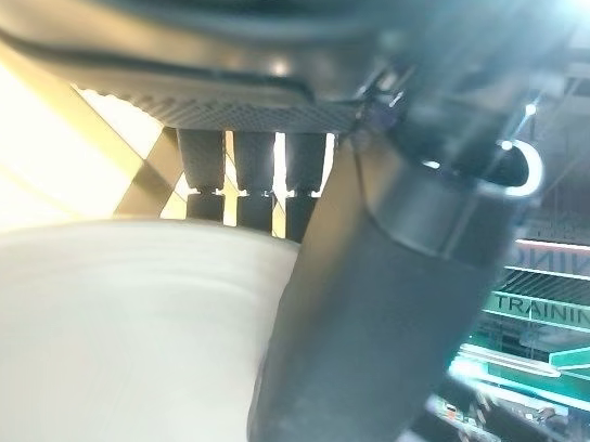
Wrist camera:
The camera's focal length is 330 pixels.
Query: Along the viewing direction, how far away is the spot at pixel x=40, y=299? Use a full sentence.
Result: In camera coordinates, the spot at pixel x=40, y=299 has a depth of 11.7 centimeters.
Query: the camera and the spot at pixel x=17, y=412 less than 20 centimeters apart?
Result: yes
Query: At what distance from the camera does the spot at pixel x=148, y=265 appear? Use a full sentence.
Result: The z-distance from the camera to the spot at pixel x=148, y=265 is 11.9 centimeters.
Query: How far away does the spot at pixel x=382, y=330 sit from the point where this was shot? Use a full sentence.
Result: From the viewpoint of this photo, the spot at pixel x=382, y=330 is 6.4 centimeters away.
